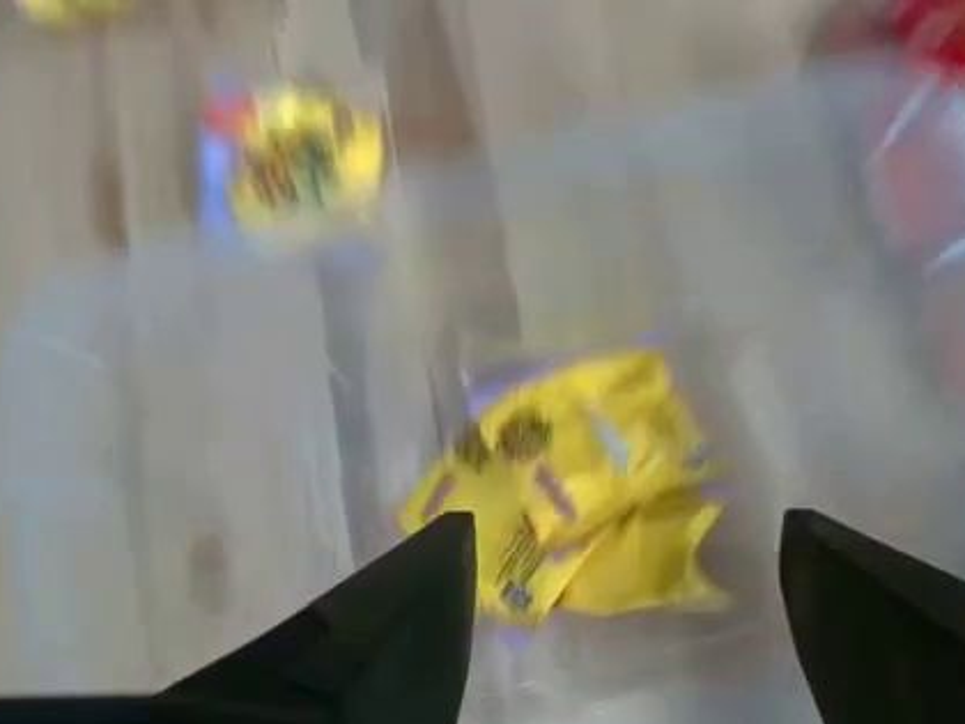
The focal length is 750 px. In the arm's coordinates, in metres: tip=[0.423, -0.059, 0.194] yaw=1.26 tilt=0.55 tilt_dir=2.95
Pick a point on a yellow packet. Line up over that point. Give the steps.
Yellow packet: pixel (637, 575)
Spot straight below the gripper: (629, 546)
Error right in the image ~ 0.003 m
Error up in the image ~ -0.012 m
Image right, in the arm's axes = (cos(yaw), sin(yaw)) = (cos(1.26), sin(1.26)) = (0.306, 0.952)
Image up, in the arm's axes = (-sin(yaw), cos(yaw)) = (-0.952, 0.306)
Move = error right * image right + error up * image up = 0.003 * (0.306, 0.952) + (-0.012) * (-0.952, 0.306) = (0.012, -0.001) m
Target = tip + move = (0.423, -0.059) + (0.012, -0.001) = (0.435, -0.060) m
Distance to move = sqrt(0.012**2 + (-0.001)**2) = 0.012 m
Lined up before moving (within 0.02 m)? 0.012 < 0.02, so yes
